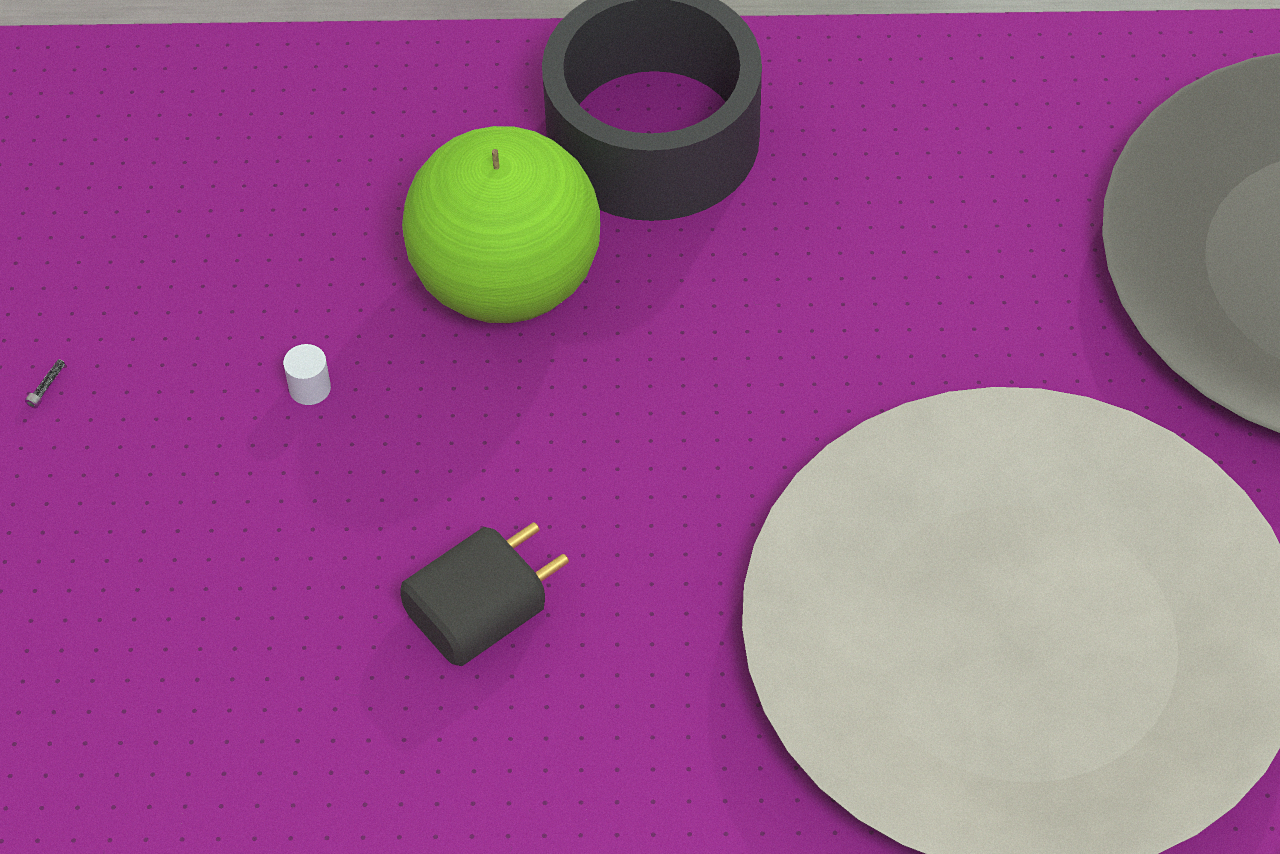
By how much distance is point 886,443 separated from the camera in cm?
114.0

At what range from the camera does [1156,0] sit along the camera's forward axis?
94.46 inches

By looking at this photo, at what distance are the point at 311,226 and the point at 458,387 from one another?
0.357 ft

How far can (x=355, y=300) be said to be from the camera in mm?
1206

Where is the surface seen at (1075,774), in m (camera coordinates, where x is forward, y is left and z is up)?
(1.071, -0.165, -0.132)

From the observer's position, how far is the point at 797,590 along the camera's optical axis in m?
1.11

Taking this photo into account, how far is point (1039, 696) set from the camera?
3.576ft

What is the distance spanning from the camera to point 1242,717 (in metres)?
1.07

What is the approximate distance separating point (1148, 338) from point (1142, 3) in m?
1.29

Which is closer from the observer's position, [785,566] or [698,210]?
[785,566]

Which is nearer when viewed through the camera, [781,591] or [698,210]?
[781,591]

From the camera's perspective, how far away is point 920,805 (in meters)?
1.05

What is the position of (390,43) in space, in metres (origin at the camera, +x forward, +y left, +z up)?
(1.286, 0.114, 0.175)

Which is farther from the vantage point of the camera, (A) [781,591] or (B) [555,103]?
(B) [555,103]

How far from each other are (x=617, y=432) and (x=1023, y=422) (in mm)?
166

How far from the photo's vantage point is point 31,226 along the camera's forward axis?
1231 millimetres

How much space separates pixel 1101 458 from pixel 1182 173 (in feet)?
0.51
